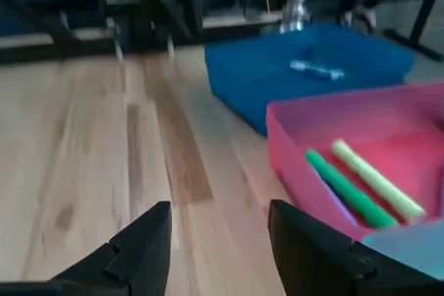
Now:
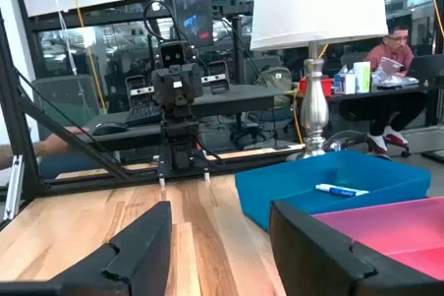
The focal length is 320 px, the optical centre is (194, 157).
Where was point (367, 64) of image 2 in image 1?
out of view
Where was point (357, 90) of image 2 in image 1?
out of view
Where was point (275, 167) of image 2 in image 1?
[249, 42]
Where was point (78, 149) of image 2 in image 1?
[12, 9]
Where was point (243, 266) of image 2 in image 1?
[212, 152]
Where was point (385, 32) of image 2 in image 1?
out of view
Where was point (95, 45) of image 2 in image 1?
out of view
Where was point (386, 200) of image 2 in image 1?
[365, 84]
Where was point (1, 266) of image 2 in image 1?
out of view
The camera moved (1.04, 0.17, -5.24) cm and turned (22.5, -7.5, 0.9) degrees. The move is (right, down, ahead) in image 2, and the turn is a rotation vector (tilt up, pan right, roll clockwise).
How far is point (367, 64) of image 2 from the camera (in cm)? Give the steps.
Match in image 1: out of view, so can't triangulate
Depth by eye ~ 226.6 cm
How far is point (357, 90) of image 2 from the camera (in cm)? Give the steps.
Match in image 1: out of view, so can't triangulate
Depth by eye ~ 229.1 cm
